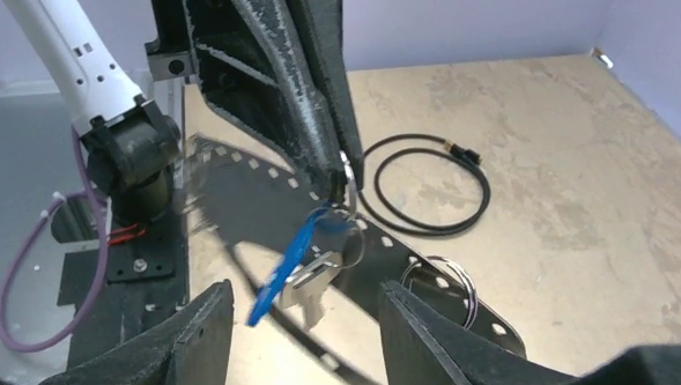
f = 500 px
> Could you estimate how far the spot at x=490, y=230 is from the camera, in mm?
The spot at x=490, y=230 sits about 609 millimeters away.
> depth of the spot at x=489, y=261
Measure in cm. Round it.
Estimated at 58 centimeters.
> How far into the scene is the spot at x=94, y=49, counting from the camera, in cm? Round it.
The camera is 46 centimeters from the spot at x=94, y=49.
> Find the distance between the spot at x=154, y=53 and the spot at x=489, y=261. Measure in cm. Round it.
About 48 centimeters apart.
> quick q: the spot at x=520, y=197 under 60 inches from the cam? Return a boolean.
true
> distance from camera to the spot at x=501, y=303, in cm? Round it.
Depth: 54 centimeters.
